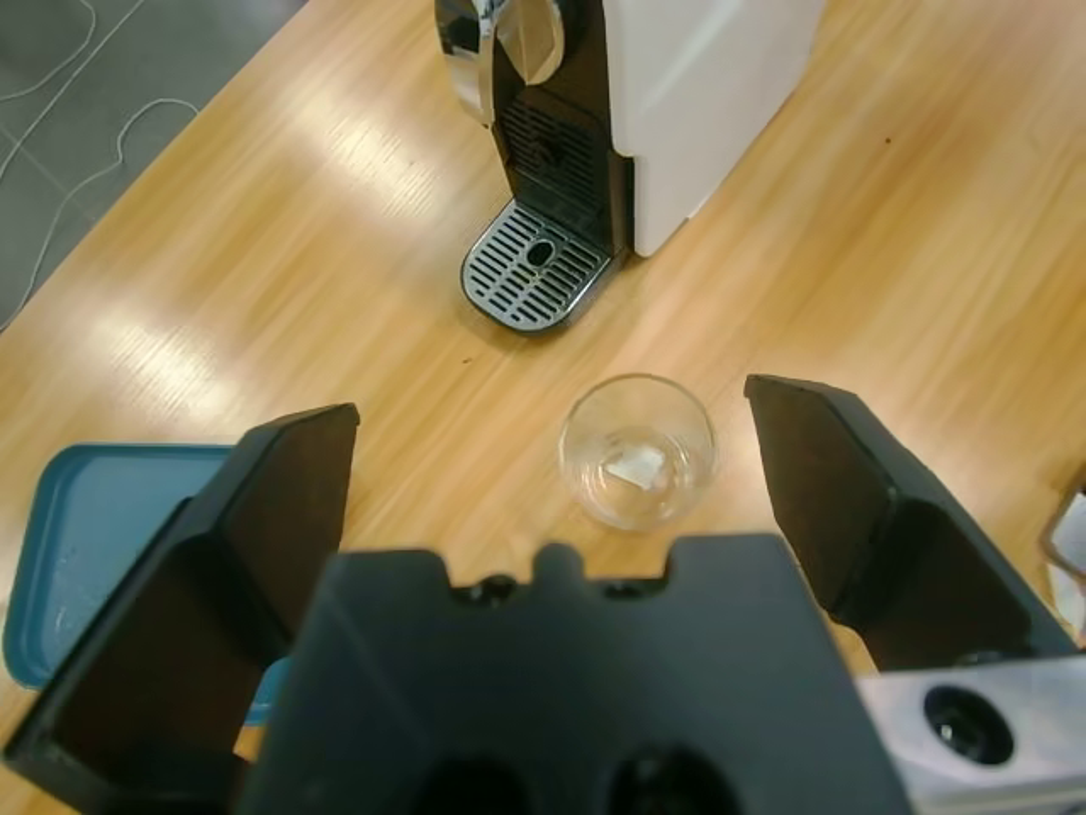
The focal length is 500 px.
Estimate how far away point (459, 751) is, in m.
0.041
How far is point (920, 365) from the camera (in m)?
0.297
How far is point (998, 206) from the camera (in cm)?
31.1
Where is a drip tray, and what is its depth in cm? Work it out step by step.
Position in the image: (530, 272)
Edges: (501, 322), (563, 228)
Apparent span = √((563 - 501)² + (322 - 228)²) = 113 px
Real span ≈ 7.3 cm
Depth = focal length · real span / apparent span = 500 · 7.3 / 113 = 32.3 cm
